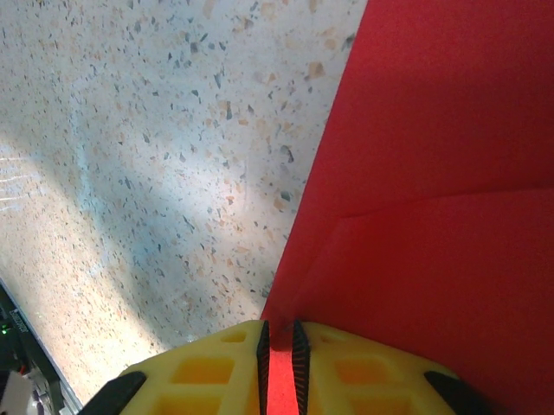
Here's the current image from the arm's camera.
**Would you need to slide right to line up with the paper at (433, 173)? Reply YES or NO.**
YES

